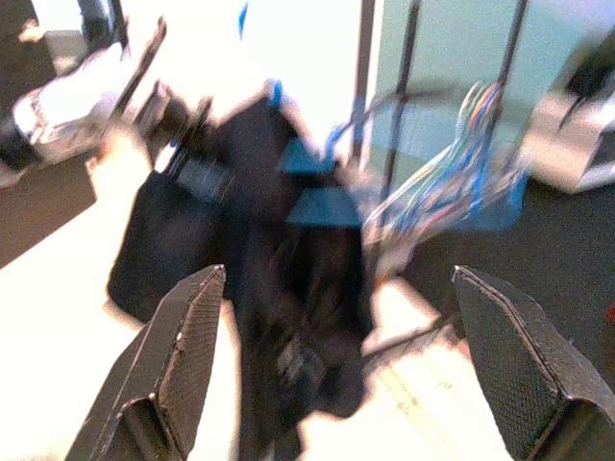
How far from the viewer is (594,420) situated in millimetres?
67

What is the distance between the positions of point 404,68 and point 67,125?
0.51 metres

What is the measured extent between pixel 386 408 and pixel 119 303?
840 millimetres

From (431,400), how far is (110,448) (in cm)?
109.3

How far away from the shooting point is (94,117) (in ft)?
1.00

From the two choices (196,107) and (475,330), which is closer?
(475,330)

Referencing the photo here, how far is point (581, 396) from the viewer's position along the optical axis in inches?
2.57

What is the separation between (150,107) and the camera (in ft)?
1.02

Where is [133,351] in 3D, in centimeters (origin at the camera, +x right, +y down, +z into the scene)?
(-3.4, 2.5, 7.7)

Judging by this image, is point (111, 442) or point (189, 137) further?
point (189, 137)

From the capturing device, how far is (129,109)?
0.31 m

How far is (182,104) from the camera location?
12.75 inches

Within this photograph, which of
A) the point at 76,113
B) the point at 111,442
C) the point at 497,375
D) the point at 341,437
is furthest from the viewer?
the point at 341,437

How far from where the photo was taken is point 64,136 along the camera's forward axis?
31.4cm

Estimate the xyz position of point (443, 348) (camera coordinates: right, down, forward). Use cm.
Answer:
(39.7, 35.3, 113.0)

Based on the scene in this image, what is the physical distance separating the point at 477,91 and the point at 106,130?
491 millimetres

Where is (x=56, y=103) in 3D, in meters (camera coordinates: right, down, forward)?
(-0.196, -0.097, 0.306)

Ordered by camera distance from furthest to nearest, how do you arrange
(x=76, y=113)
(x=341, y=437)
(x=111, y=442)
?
(x=341, y=437)
(x=76, y=113)
(x=111, y=442)

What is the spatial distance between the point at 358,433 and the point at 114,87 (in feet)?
3.02

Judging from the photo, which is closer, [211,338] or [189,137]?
[211,338]

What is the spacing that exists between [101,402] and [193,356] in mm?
20

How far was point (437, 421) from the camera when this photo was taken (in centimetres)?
96.7

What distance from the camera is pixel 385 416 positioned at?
0.97 meters
